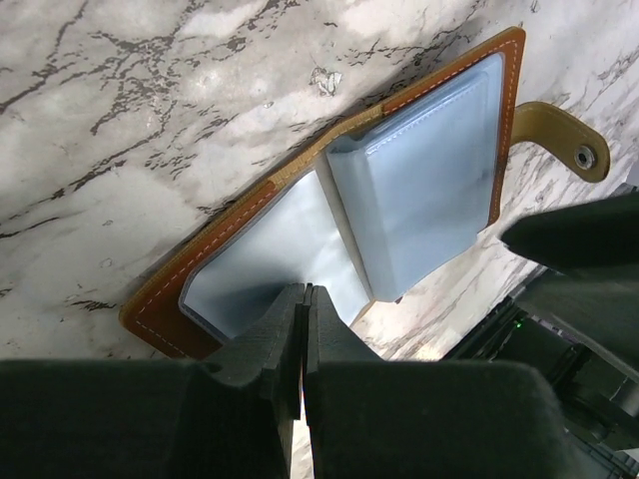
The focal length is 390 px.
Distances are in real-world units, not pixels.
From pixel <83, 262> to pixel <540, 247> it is 15 cm.
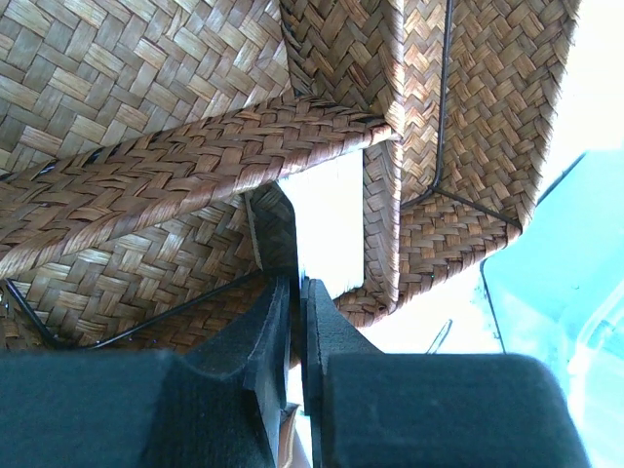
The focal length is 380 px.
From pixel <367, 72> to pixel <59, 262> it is 16 cm.
